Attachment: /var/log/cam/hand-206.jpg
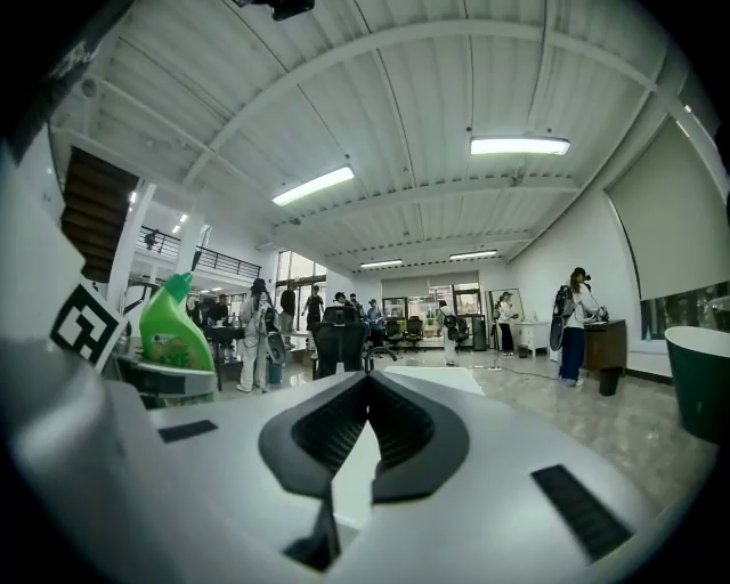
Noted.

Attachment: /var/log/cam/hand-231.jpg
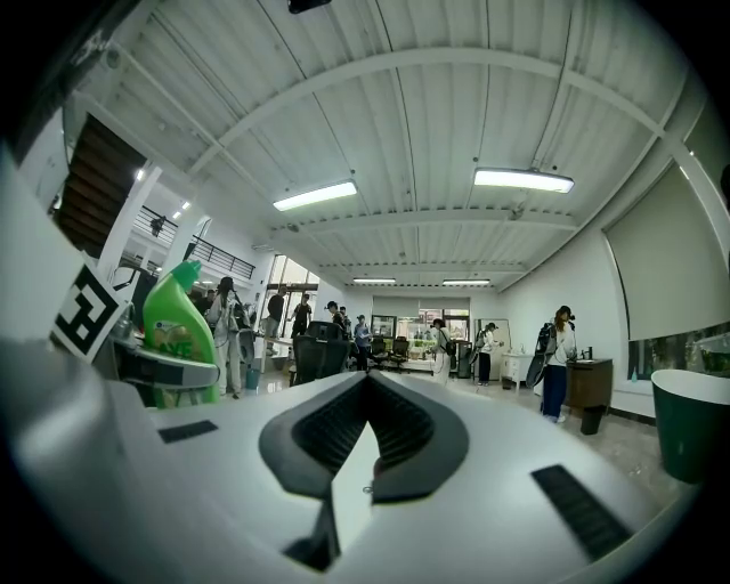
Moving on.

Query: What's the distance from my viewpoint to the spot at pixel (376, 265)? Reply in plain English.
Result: The distance between the lens and the spot at pixel (376, 265) is 4.5m.
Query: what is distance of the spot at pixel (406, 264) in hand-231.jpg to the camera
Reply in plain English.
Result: Along the camera's viewing axis, the spot at pixel (406, 264) in hand-231.jpg is 4.2m out.
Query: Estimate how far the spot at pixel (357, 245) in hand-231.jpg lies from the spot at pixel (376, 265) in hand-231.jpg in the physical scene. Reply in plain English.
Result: The spot at pixel (357, 245) in hand-231.jpg lies at a distance from the spot at pixel (376, 265) in hand-231.jpg of about 1.0m.
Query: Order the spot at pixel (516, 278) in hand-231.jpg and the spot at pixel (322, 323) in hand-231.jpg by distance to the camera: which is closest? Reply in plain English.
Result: Of the spot at pixel (516, 278) in hand-231.jpg and the spot at pixel (322, 323) in hand-231.jpg, the camera is closer to the spot at pixel (322, 323) in hand-231.jpg.
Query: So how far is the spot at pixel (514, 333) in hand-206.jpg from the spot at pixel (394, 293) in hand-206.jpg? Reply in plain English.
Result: A string stretched from the spot at pixel (514, 333) in hand-206.jpg to the spot at pixel (394, 293) in hand-206.jpg would measure 3.6m.
